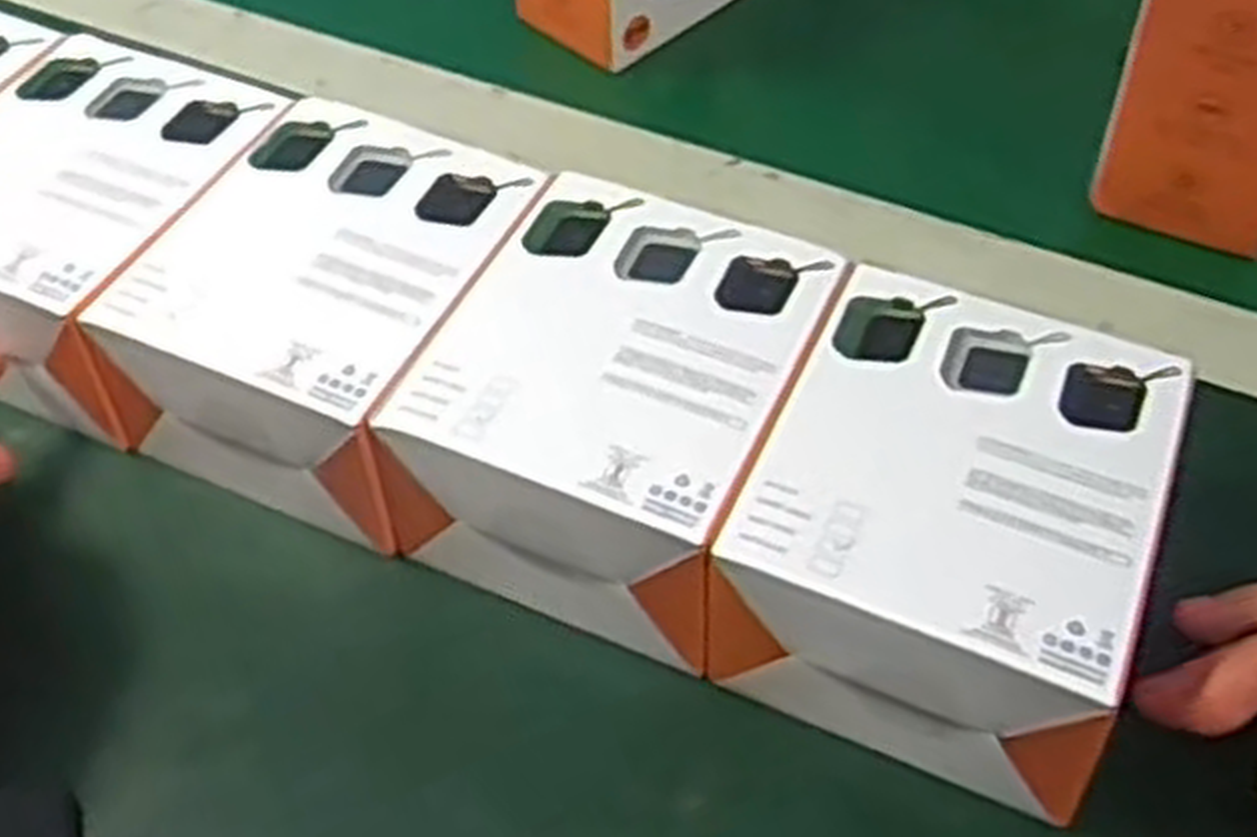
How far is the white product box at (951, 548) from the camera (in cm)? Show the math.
Opposite edges: (1028, 311), (881, 756)
Actual size ≈ 12.5 cm
Size in the image = √((1028 - 881)² + (756 - 311)²) = 469 px
Focal length ≈ 1370 px
Distance = focal length · actual size / size in the image = 1370 · 12.5 / 469 = 36.5 cm
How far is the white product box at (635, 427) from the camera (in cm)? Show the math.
Opposite edges: (657, 197), (514, 602)
Actual size ≈ 12.6 cm
Size in the image = √((657 - 514)² + (602 - 197)²) = 430 px
Distance = focal length · actual size / size in the image = 1370 · 12.6 / 430 = 40.1 cm
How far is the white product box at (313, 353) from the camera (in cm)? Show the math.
Opposite edges: (375, 114), (218, 487)
Actual size ≈ 12.7 cm
Size in the image = √((375 - 218)² + (487 - 114)²) = 405 px
Distance = focal length · actual size / size in the image = 1370 · 12.7 / 405 = 43.0 cm
